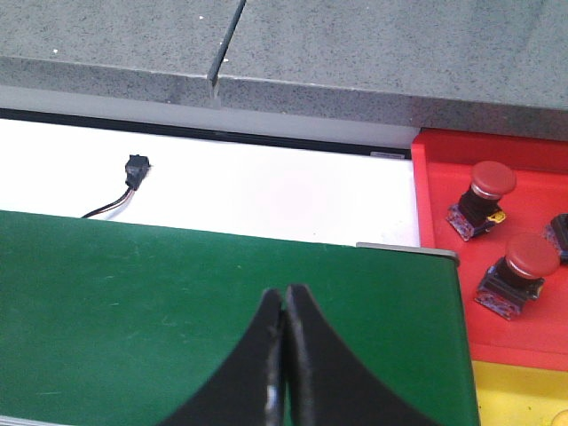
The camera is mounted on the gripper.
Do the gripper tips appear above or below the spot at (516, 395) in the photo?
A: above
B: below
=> A
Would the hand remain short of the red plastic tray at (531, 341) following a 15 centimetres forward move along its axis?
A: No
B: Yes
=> B
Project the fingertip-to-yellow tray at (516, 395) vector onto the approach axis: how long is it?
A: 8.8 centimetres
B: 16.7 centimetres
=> B
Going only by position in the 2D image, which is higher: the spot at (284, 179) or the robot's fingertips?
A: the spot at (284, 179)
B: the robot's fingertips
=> A
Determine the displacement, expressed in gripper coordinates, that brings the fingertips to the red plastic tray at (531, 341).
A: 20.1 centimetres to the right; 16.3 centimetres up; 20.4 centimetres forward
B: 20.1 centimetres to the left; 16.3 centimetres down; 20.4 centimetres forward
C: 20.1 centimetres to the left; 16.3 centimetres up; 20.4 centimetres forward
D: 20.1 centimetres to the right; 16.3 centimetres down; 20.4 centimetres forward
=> D
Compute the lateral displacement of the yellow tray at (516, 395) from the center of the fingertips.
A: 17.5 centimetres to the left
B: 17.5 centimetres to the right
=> B
